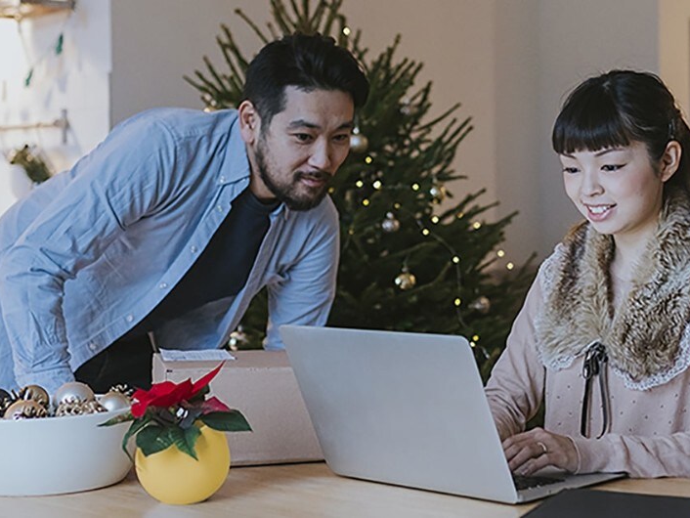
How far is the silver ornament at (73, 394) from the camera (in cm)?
149.0
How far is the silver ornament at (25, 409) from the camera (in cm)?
145.2
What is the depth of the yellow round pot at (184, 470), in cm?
140.4
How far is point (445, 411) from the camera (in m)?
1.440
